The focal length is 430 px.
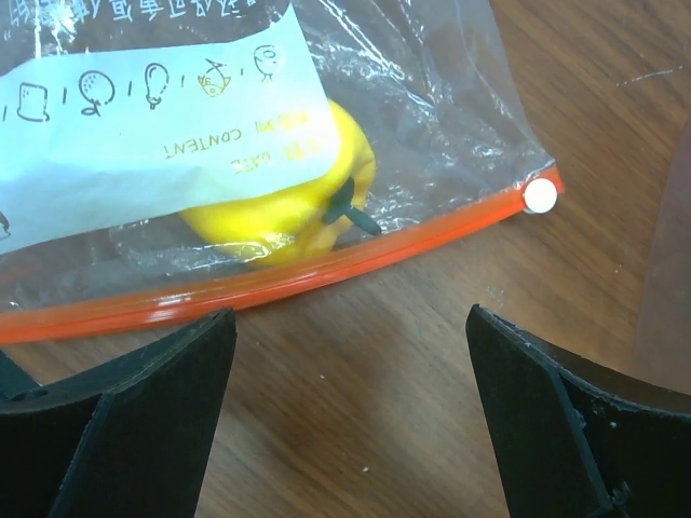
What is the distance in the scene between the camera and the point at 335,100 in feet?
0.72

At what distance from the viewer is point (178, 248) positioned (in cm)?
20.2

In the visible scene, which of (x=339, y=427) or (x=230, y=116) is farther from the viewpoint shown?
(x=339, y=427)

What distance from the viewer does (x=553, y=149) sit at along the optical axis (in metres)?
0.23

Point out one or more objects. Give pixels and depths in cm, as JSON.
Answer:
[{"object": "white slider", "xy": [539, 194], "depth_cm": 21.3}, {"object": "white printed label", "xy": [152, 141], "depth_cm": 13.6}]

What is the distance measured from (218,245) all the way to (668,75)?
0.27m

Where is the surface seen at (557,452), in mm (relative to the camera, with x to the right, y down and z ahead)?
(41, 38, 85)

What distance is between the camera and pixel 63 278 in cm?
19.5

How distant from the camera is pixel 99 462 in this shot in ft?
0.23

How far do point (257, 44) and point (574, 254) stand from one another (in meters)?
0.18

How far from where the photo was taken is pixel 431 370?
0.688 ft

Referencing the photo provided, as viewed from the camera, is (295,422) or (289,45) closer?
(289,45)

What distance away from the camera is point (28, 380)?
7.49 inches

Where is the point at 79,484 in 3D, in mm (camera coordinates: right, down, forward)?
(-44, 35, 66)

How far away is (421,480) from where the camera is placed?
204 millimetres

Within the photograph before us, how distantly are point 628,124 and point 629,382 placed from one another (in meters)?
0.21

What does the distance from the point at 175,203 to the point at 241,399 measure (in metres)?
0.10
